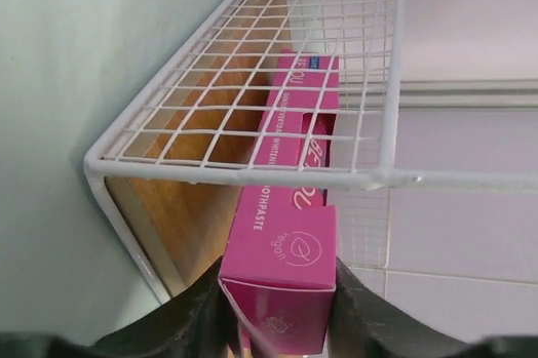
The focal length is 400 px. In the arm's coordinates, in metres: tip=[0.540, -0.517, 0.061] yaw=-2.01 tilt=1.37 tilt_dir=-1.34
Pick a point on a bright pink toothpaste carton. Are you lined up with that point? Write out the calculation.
Bright pink toothpaste carton: pixel (290, 233)
Spot straight below the gripper: (204, 255)
Offset right in the picture ~ -0.023 m, ignoring height (the point only appears right of the landing spot because of the viewpoint)
Offset up in the picture ~ 0.019 m
Picture right, in the arm's axes = (cos(yaw), sin(yaw)) = (cos(-2.01), sin(-2.01)) = (-0.425, -0.905)
Picture up, in the arm's axes = (-sin(yaw), cos(yaw)) = (0.905, -0.425)
Move = offset right * picture right + offset up * picture up = -0.023 * (-0.425, -0.905) + 0.019 * (0.905, -0.425) = (0.027, 0.013) m
Goal = tip + move = (0.540, -0.517) + (0.027, 0.013) = (0.567, -0.504) m
Distance to move = sqrt(0.027**2 + 0.013**2) = 0.030 m
Lined up (within 0.02 m)? 0.030 >= 0.02, so no
